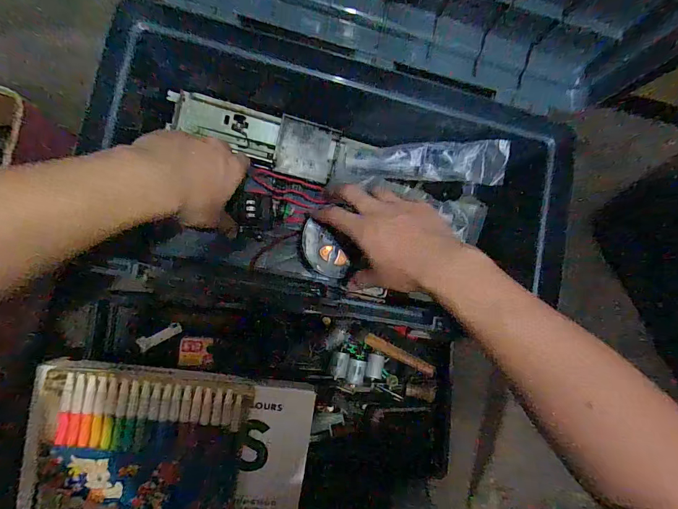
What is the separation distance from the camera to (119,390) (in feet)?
1.24

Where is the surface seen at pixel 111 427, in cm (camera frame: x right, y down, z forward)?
(-23.2, 17.6, 37.5)

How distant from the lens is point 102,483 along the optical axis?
372 millimetres

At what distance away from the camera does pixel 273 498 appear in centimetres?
40.8

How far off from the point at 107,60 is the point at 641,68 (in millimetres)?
486

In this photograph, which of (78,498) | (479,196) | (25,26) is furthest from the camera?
(25,26)

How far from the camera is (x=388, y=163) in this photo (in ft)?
1.48

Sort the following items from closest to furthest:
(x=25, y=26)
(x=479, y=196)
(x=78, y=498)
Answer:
(x=78, y=498)
(x=479, y=196)
(x=25, y=26)

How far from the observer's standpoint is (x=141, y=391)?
37.9cm

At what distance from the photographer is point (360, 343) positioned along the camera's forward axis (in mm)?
471

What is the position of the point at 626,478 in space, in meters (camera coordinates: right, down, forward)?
(0.203, 0.158, 0.260)

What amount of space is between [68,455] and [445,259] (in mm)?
416

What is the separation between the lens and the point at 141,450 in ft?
1.24

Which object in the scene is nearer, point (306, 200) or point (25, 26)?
point (306, 200)

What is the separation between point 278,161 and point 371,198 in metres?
0.14

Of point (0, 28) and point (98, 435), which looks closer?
point (98, 435)

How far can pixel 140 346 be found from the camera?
0.44 metres

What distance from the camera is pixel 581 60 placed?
37.0 cm

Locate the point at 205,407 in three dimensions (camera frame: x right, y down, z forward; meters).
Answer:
(-0.141, 0.162, 0.388)

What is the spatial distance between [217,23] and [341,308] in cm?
35.1

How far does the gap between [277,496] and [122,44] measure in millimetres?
484

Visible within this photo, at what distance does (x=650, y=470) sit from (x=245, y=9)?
536mm

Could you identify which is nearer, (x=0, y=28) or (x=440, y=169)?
(x=440, y=169)
